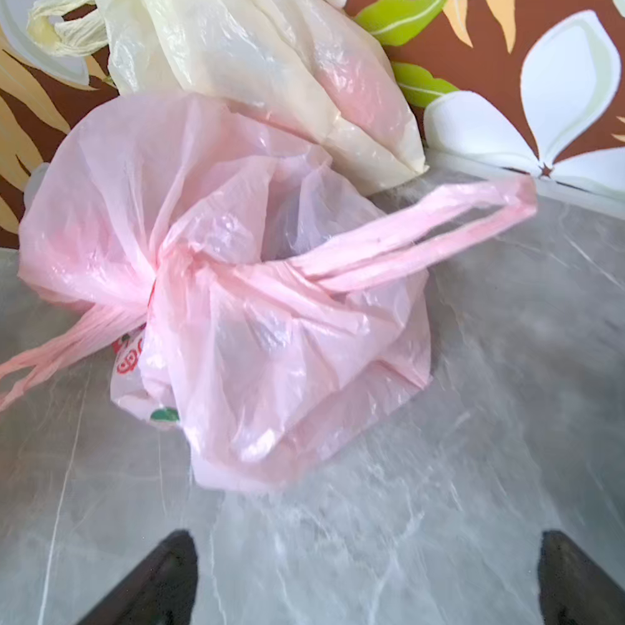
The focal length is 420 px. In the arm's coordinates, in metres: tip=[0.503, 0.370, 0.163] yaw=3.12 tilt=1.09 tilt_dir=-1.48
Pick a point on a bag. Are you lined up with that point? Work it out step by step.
Bag: at (197, 226)
Going straight down, the gripper lands at: (424, 598)
Offset right in the image: about -0.094 m
Offset up in the image: about 0.146 m
Image right, in the arm's axes = (cos(yaw), sin(yaw)) = (cos(3.12), sin(3.12)) = (-1.000, 0.022)
Image up, in the arm's axes = (-sin(yaw), cos(yaw)) = (-0.022, -1.000)
Move = offset right * image right + offset up * image up = -0.094 * (-1.000, 0.022) + 0.146 * (-0.022, -1.000) = (0.091, -0.148) m
New position = tip + move = (0.503, 0.370) + (0.091, -0.148) = (0.594, 0.222) m
Length of the move = sqrt(0.091^2 + (-0.148)^2) = 0.174 m
Lined up (within 0.02 m)? 0.174 >= 0.02, so no
